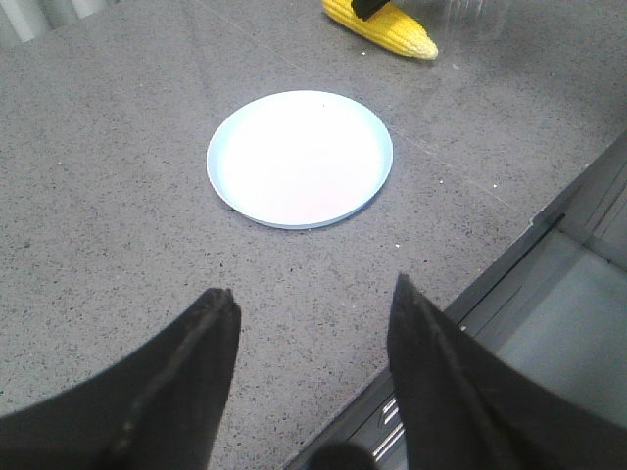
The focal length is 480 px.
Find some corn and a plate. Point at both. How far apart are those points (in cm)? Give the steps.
Corn: at (390, 28), depth ≈ 57.6 cm
Plate: at (299, 159), depth ≈ 49.0 cm
Offset in the image plane ≈ 19.6 cm
Depth offset = 57.6 - 49.0 = 8.6 cm
Distance = √(offset in the image plane² + depth offset²) = √(19.6² + 8.6²) = 21.4 cm
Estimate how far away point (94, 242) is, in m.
0.44
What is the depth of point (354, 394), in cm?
34.5
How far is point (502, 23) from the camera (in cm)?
62.8
